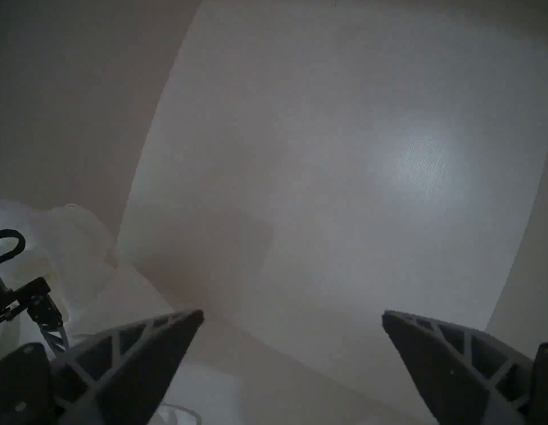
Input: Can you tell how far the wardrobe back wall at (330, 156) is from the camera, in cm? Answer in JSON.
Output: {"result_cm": 58.3}
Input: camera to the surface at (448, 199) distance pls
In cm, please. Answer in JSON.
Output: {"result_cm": 48.0}
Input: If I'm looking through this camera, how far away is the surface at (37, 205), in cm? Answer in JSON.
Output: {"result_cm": 60.3}
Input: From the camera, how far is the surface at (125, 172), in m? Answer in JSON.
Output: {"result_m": 0.782}
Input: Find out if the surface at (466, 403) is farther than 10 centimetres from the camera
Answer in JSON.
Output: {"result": false}
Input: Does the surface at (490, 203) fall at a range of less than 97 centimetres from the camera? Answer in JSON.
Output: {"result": true}
